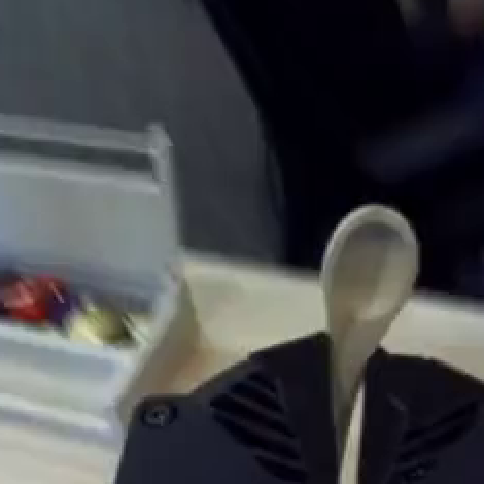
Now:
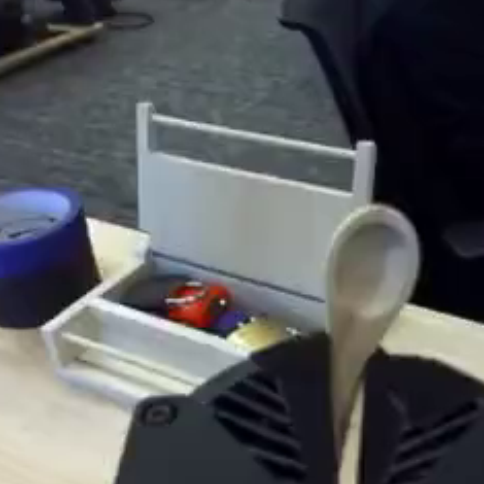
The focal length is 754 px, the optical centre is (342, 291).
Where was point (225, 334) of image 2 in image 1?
[67, 332]
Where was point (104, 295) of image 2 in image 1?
out of view
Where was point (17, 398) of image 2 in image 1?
out of view
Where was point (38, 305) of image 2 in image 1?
out of view
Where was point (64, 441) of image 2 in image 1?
out of view
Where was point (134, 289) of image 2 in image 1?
out of view
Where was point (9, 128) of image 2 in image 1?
out of view
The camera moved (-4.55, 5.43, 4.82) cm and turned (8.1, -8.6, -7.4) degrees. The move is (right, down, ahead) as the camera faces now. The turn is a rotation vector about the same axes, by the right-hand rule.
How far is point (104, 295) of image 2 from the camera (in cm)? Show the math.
Match in image 1: out of view, so can't triangulate
Depth by eye ~ 53.4 cm
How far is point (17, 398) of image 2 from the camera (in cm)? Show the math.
Match in image 1: out of view, so can't triangulate
Depth by eye ~ 51.0 cm
